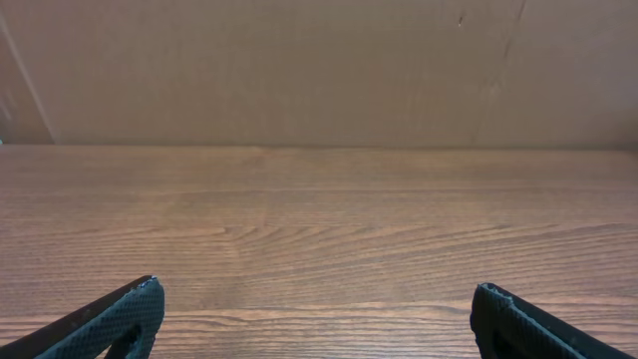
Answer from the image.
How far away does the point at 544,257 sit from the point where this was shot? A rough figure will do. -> 15 in.
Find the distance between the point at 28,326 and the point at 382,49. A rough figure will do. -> 22 in.
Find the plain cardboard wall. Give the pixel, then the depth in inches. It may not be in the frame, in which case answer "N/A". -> 319,69, 22 in
